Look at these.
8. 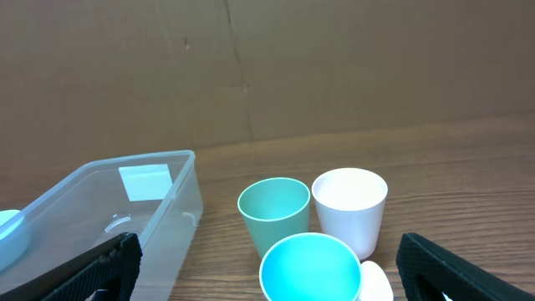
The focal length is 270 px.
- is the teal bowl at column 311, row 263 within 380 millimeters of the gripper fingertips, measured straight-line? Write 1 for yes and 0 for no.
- 1
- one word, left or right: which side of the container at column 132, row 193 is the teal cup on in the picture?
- Right.
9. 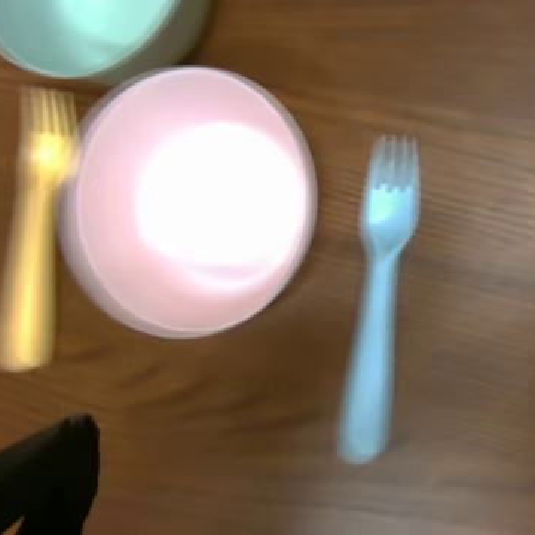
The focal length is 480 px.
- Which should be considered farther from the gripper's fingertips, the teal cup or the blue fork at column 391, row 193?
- The teal cup.
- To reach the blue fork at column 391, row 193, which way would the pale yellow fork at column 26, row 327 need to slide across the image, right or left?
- Right.
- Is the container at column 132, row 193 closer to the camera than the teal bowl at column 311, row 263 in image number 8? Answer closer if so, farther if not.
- Farther.
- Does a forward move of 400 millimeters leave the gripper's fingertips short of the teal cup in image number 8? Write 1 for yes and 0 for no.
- 0
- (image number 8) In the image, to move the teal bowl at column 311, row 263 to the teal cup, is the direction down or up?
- Up.
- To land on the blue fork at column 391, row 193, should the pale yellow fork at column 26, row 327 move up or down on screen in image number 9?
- Up.
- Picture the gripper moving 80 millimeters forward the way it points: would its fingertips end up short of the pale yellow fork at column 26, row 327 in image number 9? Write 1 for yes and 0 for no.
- 1
